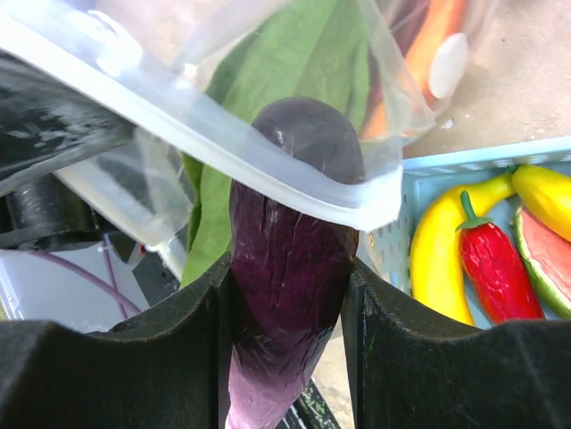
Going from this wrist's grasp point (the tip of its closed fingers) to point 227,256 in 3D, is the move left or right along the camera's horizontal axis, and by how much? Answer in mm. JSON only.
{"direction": "left", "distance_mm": 23}

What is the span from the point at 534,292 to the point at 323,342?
0.495 feet

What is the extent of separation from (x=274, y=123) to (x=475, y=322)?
0.682ft

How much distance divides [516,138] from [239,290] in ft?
0.671

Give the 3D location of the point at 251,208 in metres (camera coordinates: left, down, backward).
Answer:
(0.012, -0.003, -0.102)

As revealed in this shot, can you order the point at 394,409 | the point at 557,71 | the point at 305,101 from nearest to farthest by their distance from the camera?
the point at 394,409 < the point at 305,101 < the point at 557,71

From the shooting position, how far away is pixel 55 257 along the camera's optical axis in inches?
13.63

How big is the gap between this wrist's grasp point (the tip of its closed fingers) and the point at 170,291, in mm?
308

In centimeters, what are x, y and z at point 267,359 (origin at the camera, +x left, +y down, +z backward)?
(0.8, 4.9, -12.2)

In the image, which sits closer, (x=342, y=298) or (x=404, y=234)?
(x=342, y=298)

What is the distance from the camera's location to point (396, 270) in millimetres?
222

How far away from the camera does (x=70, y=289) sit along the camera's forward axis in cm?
55.1

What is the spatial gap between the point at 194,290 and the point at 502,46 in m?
0.237

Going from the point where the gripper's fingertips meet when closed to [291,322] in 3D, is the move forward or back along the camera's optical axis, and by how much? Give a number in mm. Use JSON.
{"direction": "back", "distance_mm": 37}

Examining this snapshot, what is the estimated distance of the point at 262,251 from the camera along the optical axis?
10.5 centimetres

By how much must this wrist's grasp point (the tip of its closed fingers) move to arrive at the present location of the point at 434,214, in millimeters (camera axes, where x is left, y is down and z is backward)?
(-92, -19, -71)

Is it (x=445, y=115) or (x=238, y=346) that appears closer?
(x=238, y=346)

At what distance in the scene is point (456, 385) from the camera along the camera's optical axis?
4.9 centimetres

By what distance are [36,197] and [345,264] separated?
298 mm

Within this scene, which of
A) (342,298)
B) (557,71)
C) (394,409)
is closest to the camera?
(394,409)

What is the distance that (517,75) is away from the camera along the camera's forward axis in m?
0.216

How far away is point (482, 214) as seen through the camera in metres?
0.214

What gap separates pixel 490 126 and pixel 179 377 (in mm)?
238

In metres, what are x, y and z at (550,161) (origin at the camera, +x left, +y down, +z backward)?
(-0.138, -0.031, -0.185)

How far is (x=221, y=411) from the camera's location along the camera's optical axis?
0.106m

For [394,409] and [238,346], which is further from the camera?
[238,346]

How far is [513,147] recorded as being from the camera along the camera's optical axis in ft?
0.496
